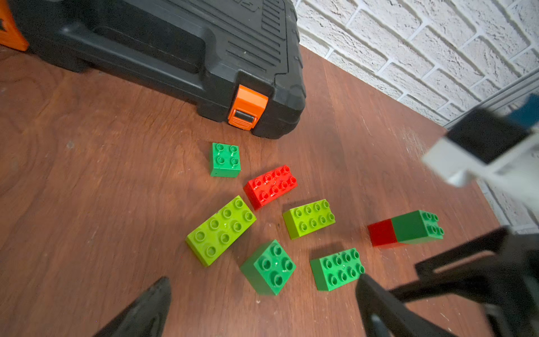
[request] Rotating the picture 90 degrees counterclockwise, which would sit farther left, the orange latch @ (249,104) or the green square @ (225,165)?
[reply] The orange latch
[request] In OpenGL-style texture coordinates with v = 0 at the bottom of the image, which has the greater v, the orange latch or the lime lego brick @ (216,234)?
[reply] The orange latch
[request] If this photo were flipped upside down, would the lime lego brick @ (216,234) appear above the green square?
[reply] Yes
